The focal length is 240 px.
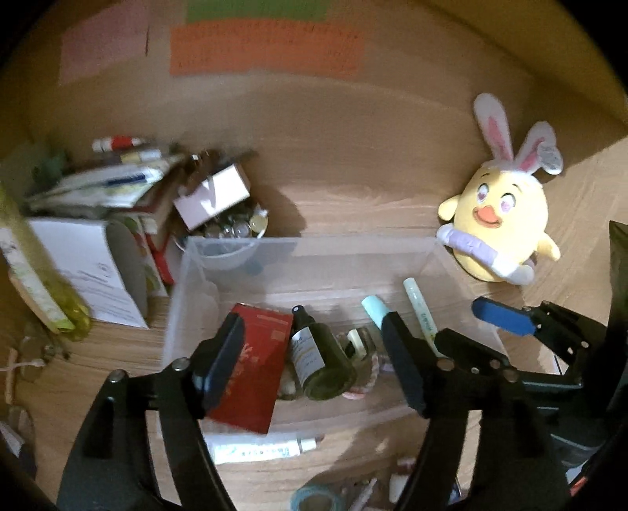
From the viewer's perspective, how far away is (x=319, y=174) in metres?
0.30

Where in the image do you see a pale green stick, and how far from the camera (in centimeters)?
(422, 318), 24.4 centimeters

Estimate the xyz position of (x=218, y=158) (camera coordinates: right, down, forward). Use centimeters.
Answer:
(-9.5, -9.6, 21.5)

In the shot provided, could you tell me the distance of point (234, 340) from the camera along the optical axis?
3.98 inches

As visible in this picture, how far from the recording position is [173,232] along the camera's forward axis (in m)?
0.22

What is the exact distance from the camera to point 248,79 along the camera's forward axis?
20.0 cm

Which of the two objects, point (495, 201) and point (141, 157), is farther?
point (495, 201)

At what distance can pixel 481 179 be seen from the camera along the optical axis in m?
0.28

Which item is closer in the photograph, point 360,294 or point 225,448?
point 225,448

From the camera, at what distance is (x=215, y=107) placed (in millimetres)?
213

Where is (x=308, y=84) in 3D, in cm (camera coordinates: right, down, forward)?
(-0.6, -18.5, 21.5)

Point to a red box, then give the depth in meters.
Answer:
(255, 365), 0.150 meters

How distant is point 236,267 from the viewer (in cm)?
22.5

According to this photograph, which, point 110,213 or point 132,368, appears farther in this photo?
point 132,368

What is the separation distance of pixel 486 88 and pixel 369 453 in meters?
0.47

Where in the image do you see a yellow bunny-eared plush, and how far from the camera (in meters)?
[498, 227], 0.247 meters

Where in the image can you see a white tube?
(258,449)

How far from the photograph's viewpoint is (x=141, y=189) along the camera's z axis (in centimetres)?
14.8

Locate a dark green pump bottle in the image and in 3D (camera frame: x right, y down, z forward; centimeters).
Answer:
(320, 362), at (0.5, 7.4, 15.5)

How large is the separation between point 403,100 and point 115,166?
0.33 metres

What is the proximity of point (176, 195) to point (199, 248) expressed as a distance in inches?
2.61

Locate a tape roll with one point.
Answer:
(314,499)
